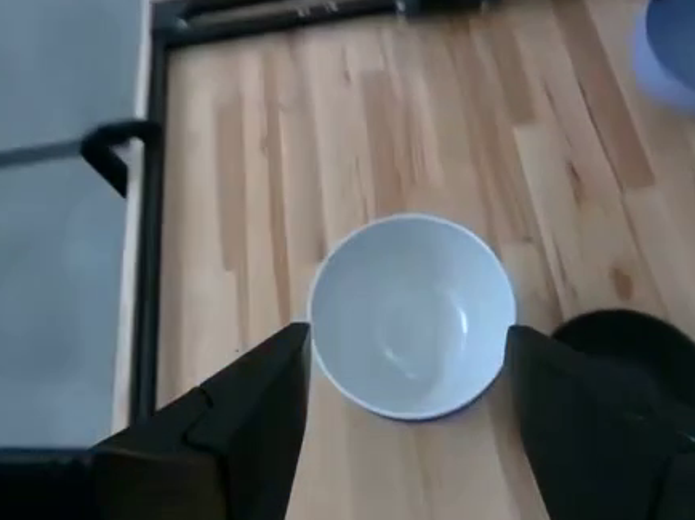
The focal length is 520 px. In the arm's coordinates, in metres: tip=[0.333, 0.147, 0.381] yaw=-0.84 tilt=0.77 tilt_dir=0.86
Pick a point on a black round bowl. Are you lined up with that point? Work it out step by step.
Black round bowl: pixel (617, 335)
Spot straight below the gripper: (436, 456)
Offset right in the picture ≈ 0.160 m
Offset up in the picture ≈ 0.094 m
Picture right, in the arm's axes = (cos(yaw), sin(yaw)) = (cos(-0.84), sin(-0.84)) = (0.667, -0.745)
Picture up, in the arm's axes = (-sin(yaw), cos(yaw)) = (0.745, 0.667)
Move = offset right × picture right + offset up × picture up = 0.160 × (0.667, -0.745) + 0.094 × (0.745, 0.667) = (0.177, -0.057) m
New position = tip + move = (0.333, 0.147) + (0.177, -0.057) = (0.510, 0.090) m
Distance to move = √(0.177² + (-0.057)²) = 0.186 m
Lined up (within 0.02 m)? 0.186 ≥ 0.02, so no
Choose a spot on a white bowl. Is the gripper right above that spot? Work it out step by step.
White bowl: pixel (410, 295)
Spot straight below the gripper: (436, 456)
Offset right in the picture ≈ -0.015 m
Offset up in the picture ≈ 0.126 m
Picture right, in the arm's axes = (cos(yaw), sin(yaw)) = (cos(-0.84), sin(-0.84)) = (0.667, -0.745)
Picture up, in the arm's axes = (-sin(yaw), cos(yaw)) = (0.745, 0.667)
Move = offset right × picture right + offset up × picture up = -0.015 × (0.667, -0.745) + 0.126 × (0.745, 0.667) = (0.084, 0.095) m
New position = tip + move = (0.333, 0.147) + (0.084, 0.095) = (0.417, 0.242) m
Distance to move = √(0.084² + 0.095²) = 0.127 m
Lined up (within 0.02 m)? 0.127 ≥ 0.02, so no
